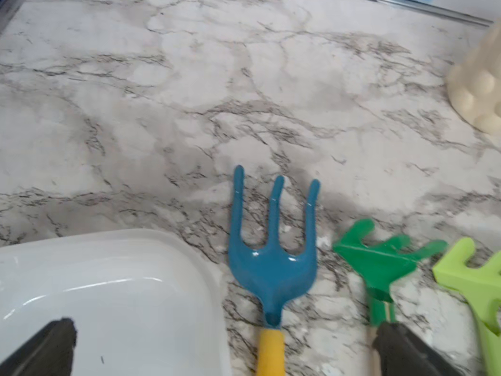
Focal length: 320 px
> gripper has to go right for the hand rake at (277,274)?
Yes.
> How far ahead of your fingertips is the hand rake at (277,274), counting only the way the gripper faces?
~12 centimeters.
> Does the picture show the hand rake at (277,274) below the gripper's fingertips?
No.
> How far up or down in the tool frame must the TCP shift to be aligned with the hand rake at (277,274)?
10 centimeters down.
